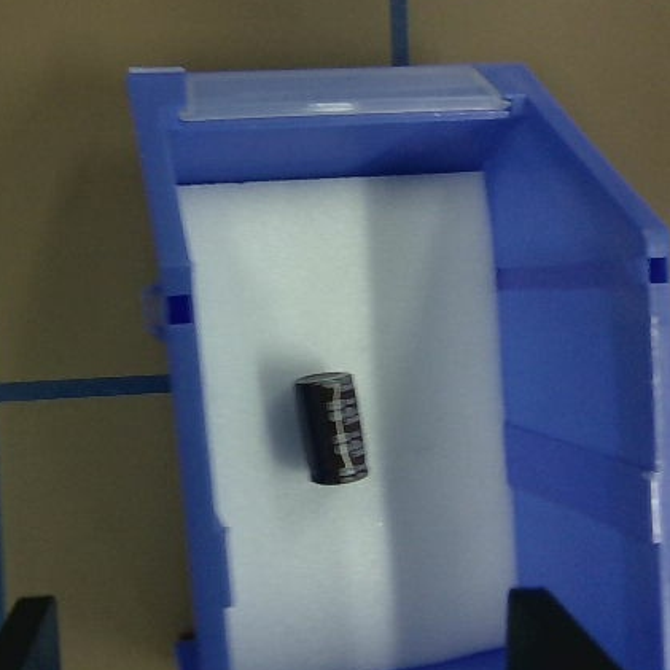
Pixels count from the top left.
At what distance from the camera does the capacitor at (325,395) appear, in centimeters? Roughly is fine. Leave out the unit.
37
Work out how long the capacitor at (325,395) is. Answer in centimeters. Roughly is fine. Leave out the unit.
6
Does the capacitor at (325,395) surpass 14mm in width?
yep
